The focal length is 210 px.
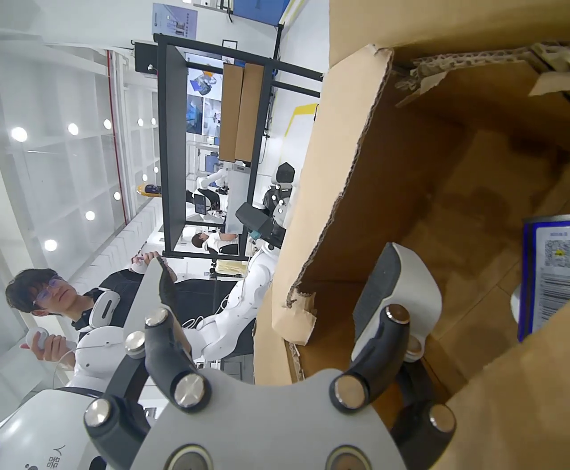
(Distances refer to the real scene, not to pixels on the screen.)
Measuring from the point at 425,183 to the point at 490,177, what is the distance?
60 mm

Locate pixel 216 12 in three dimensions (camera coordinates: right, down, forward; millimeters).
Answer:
(-862, -2972, 2710)

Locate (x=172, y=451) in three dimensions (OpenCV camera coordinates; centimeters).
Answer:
(-2.9, 5.8, 5.5)

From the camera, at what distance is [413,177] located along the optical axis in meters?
0.24

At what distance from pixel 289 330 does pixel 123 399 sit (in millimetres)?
157

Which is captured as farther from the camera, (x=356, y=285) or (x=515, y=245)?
(x=356, y=285)

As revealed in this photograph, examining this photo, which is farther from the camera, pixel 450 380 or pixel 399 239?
pixel 399 239

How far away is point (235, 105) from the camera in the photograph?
0.70 m

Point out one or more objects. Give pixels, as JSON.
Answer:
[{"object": "blue package", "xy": [547, 271]}]

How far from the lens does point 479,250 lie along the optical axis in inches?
7.72

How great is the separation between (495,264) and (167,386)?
254 mm

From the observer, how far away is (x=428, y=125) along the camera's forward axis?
0.667 ft

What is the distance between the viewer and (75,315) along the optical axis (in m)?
0.84

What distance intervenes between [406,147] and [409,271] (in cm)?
18.2

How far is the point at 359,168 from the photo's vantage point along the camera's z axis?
22.1 cm

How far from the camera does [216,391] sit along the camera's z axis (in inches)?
2.46

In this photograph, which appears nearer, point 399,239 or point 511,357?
point 511,357

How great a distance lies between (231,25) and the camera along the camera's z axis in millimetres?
2806
